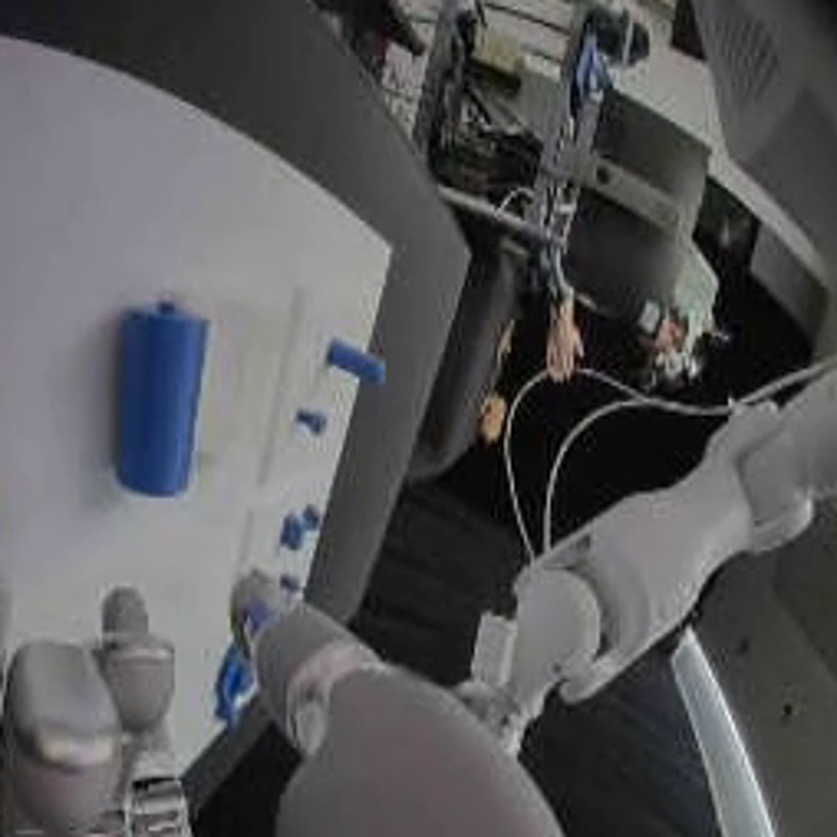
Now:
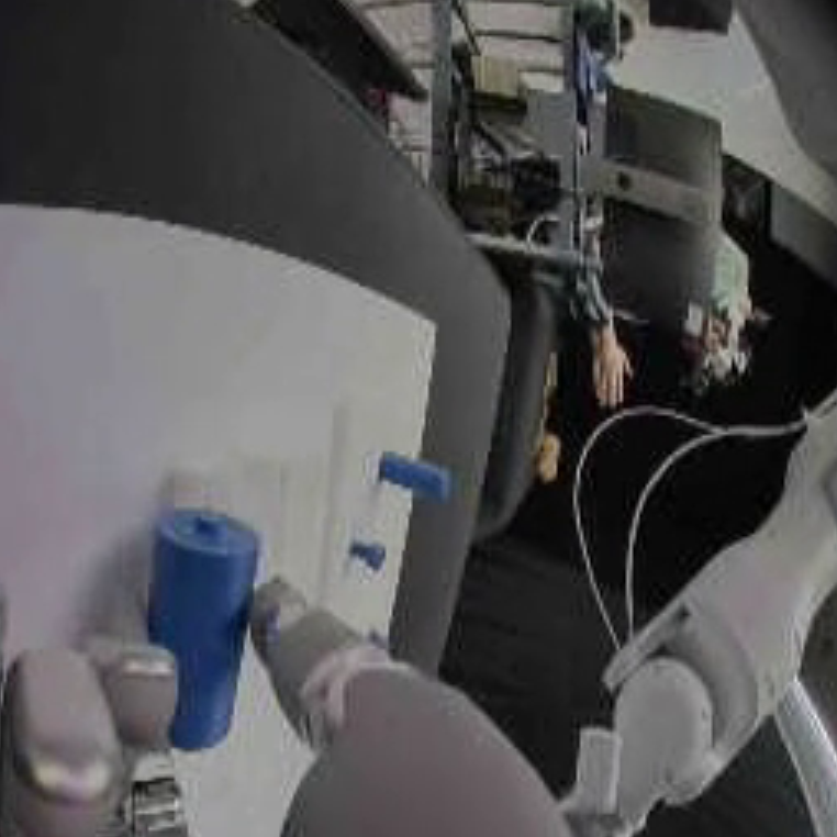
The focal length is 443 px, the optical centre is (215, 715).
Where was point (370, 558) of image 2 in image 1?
[313, 425]
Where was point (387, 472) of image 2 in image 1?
[336, 357]
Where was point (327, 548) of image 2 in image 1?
[277, 408]
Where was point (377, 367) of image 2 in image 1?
[335, 266]
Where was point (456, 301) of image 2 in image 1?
[415, 234]
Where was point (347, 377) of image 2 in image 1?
[309, 265]
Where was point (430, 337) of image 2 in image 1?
[386, 257]
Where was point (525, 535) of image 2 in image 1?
[466, 494]
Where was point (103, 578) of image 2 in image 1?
[104, 360]
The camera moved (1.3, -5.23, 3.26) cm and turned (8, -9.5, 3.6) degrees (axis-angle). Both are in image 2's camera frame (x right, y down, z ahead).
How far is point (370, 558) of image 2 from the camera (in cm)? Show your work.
Same point in image 1: (313, 425)
Lens distortion: too large to triangulate
Depth ≈ 25.3 cm
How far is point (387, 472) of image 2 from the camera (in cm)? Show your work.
Same point in image 1: (336, 357)
Lens distortion: too large to triangulate
Depth ≈ 25.1 cm
